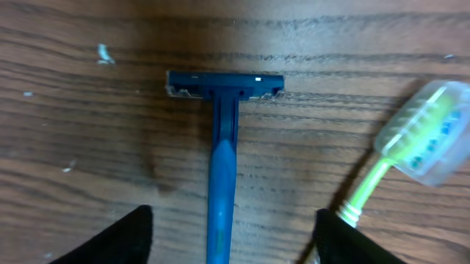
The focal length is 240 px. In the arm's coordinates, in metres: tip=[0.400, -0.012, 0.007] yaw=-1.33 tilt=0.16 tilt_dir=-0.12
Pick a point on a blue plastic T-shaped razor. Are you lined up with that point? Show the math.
Blue plastic T-shaped razor: pixel (224, 147)
Spot straight below the gripper: (233, 216)
Gap right in the image ≈ -0.004 m
Gap up in the image ≈ 0.030 m
Image right, in the arm's axes = (cos(yaw), sin(yaw)) = (cos(-1.33), sin(-1.33)) = (0.238, -0.971)
Image up, in the arm's axes = (-sin(yaw), cos(yaw)) = (0.971, 0.238)
Move = gap right * image right + gap up * image up = -0.004 * (0.238, -0.971) + 0.030 * (0.971, 0.238) = (0.028, 0.011) m
Goal = tip + move = (0.400, -0.012) + (0.028, 0.011) = (0.428, -0.001) m
Length of the move = sqrt(0.028^2 + 0.011^2) = 0.030 m
Lined up (within 0.02 m)? 0.030 >= 0.02, so no
